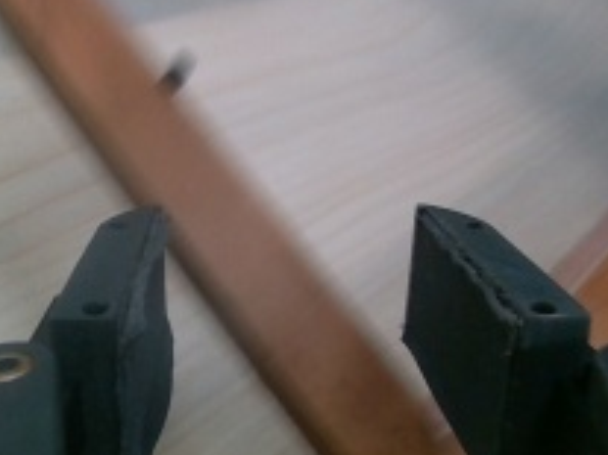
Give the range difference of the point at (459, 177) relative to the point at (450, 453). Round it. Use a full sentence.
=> The point at (459, 177) is more remote from the camera than the point at (450, 453) by 15cm.
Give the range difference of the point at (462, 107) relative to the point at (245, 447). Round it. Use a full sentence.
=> The point at (462, 107) is more remote from the camera than the point at (245, 447) by 12cm.
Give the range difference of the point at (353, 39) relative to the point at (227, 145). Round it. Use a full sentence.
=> The point at (353, 39) is more remote from the camera than the point at (227, 145) by 7cm.
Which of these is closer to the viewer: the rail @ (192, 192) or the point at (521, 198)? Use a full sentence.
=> Out of the rail @ (192, 192) and the point at (521, 198), closest to the camera is the rail @ (192, 192).
